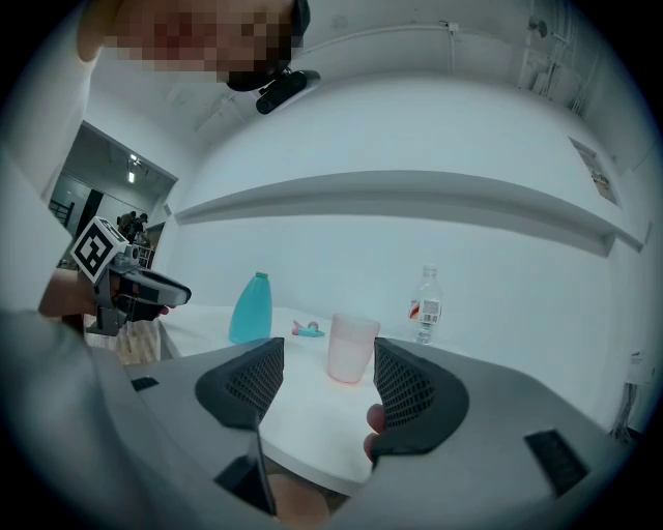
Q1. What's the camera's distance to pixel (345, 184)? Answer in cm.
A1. 82.2 centimetres

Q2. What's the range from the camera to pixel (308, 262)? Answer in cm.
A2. 86.6 centimetres

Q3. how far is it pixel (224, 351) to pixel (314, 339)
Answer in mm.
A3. 365 millimetres

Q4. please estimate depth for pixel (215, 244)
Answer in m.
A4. 1.325 metres

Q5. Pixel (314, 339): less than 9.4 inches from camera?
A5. nope

